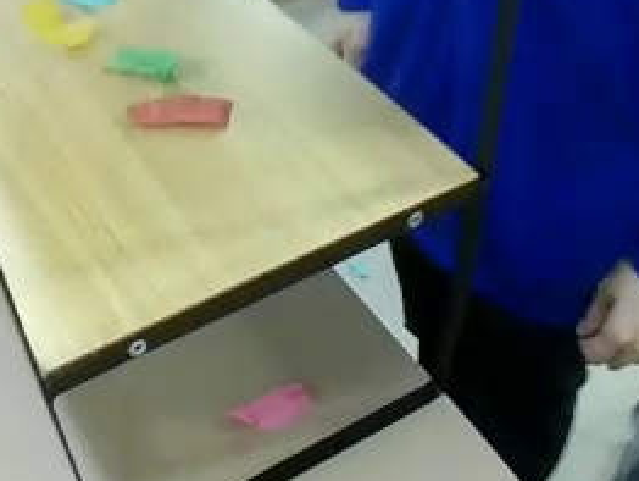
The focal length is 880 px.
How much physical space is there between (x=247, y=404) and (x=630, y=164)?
316 mm

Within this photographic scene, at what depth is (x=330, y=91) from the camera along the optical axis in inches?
16.39

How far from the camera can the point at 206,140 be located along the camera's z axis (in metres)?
0.390

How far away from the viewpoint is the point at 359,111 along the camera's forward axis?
406 millimetres

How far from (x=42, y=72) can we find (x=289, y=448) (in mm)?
238

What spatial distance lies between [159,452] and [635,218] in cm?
38.3

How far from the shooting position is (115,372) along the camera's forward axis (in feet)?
1.631

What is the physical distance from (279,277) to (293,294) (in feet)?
0.671

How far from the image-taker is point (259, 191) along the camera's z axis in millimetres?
365

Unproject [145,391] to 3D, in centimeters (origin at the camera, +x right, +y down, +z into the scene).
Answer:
(-9.9, 8.6, 48.8)

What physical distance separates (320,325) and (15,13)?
0.259 meters

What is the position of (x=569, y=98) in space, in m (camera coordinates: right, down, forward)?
(0.169, -0.098, 0.575)

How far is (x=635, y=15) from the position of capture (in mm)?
517

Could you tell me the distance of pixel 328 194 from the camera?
0.365 m

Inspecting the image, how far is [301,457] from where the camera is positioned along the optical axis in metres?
0.455

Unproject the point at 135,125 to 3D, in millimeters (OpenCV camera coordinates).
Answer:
(-84, -54, 397)

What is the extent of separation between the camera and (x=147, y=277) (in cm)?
33.1

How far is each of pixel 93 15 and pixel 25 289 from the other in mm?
204
